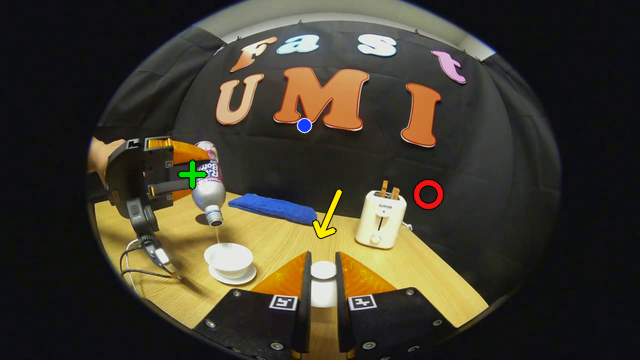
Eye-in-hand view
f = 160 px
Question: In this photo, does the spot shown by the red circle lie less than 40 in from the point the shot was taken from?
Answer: yes

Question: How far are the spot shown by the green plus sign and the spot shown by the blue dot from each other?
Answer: 18.9 in

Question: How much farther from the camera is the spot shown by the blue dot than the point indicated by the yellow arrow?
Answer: 4.6 in

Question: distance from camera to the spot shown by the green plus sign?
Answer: 9.3 in

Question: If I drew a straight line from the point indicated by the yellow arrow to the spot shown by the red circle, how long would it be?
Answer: 17.9 in

